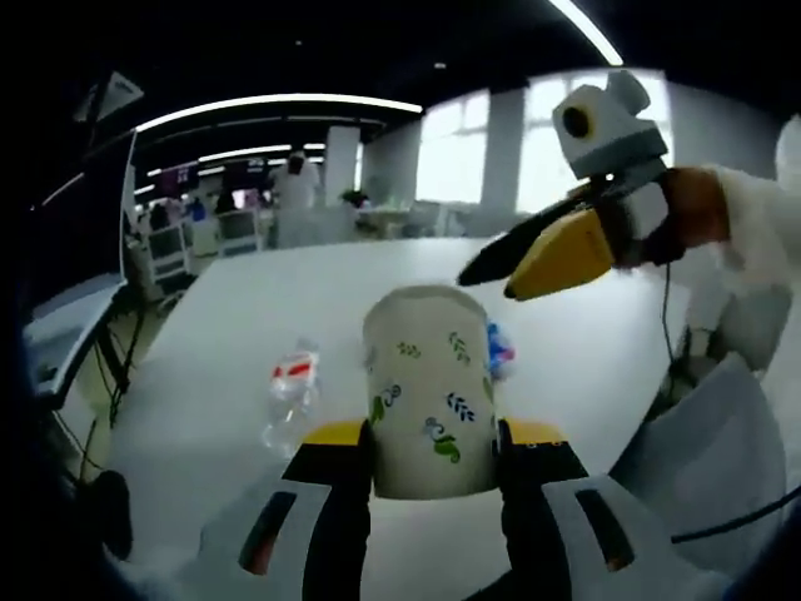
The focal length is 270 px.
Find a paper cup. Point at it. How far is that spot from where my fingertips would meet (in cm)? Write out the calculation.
Where the fingertips would meet: pixel (421, 410), depth ≈ 12.4 cm
Paper cup: pixel (429, 385), depth ≈ 9.0 cm
Ahead = object depth − fingertip depth = 9.0 − 12.4 = -3.4 cm
Right of the fingertips ≈ 0.4 cm
Down from the fingertips ≈ -2.4 cm
Straight-line distance = √(ahead² + right² + down²) = √((-3.4)² + 0.4² + (-2.4)²) = 4.2 cm
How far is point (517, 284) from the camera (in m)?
0.11
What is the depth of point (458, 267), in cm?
85.3
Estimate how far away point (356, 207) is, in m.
3.35
